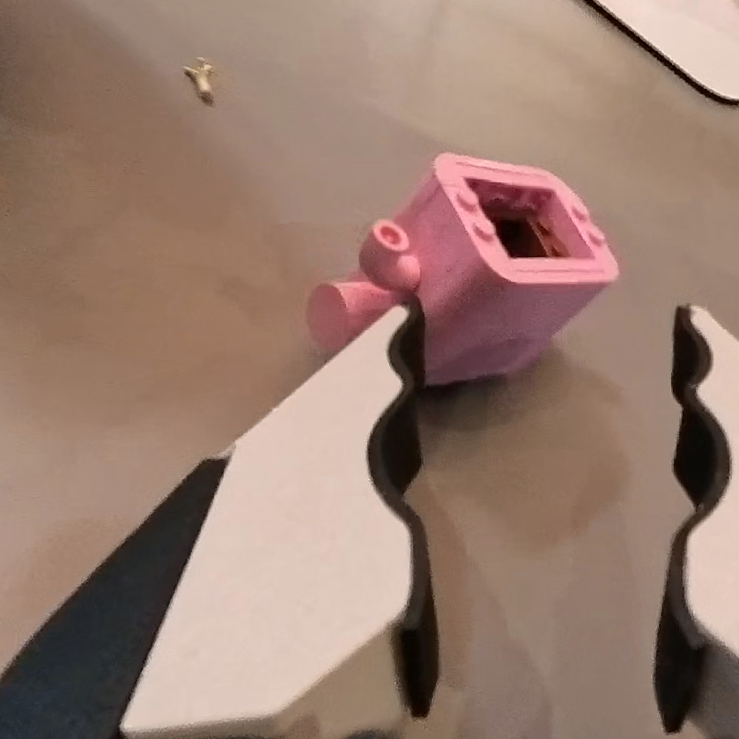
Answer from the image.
depth to the pink pot at pixel x=494, y=271 (cm): 13.7
camera range to the point at x=44, y=490 (cm): 15.6
line length the pink pot at pixel x=494, y=271 to the point at x=735, y=382 (cm): 5.4
